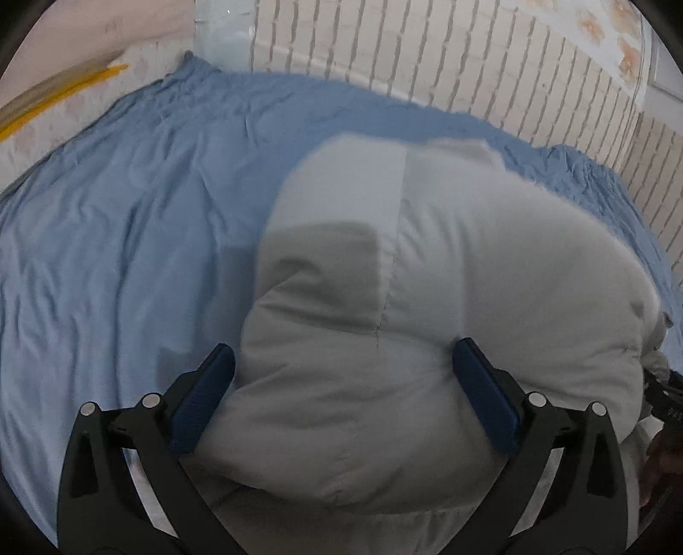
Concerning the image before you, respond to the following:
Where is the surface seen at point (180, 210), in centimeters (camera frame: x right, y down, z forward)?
(-16.8, -6.8, 23.3)

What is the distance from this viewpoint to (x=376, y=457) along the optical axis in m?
0.08

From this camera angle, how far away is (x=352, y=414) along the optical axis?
8.6cm

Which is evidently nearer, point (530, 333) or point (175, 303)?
point (530, 333)

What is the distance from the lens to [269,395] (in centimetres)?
8.6

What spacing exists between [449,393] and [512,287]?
56 mm

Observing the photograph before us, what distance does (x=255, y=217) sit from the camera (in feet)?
0.80

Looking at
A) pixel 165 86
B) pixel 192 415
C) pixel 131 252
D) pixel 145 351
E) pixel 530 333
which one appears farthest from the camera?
pixel 165 86

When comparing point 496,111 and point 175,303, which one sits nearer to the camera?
point 175,303

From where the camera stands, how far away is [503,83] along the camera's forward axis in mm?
656

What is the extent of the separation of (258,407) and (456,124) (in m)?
1.00

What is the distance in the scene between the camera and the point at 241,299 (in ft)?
0.59

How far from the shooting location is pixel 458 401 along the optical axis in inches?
3.50

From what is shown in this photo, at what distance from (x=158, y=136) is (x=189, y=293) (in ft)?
1.30

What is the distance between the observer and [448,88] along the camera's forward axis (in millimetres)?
754

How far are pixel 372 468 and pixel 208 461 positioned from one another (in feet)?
0.19

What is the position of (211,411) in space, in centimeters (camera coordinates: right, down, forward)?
(-4.6, 4.8, 7.7)

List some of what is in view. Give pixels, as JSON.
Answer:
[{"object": "pale grey puffy jacket", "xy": [469, 255]}, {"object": "blue bed sheet", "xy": [106, 235]}, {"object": "brick-patterned panel", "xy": [427, 51]}]
